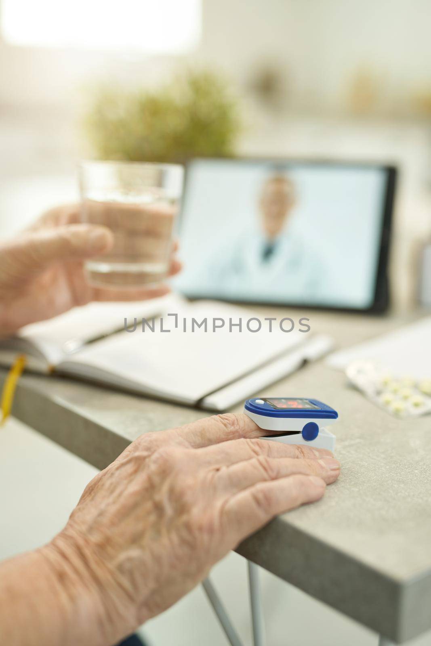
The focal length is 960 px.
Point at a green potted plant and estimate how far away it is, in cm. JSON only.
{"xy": [165, 121], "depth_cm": 118.4}
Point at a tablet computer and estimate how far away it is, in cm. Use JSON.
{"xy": [287, 232], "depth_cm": 102.1}
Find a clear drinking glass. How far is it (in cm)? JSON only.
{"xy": [131, 218], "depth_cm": 80.5}
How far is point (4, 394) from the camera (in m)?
0.812
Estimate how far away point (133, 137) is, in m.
1.187
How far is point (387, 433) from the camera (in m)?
0.697
